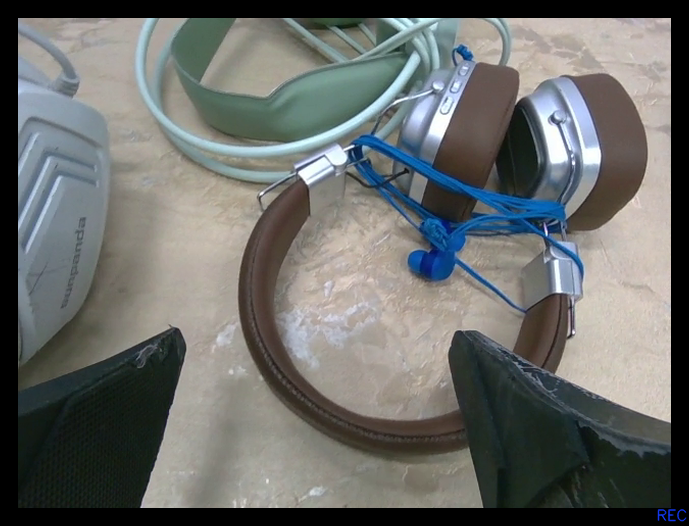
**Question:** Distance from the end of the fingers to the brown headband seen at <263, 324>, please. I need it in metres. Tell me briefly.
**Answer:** Estimated at 0.039m.

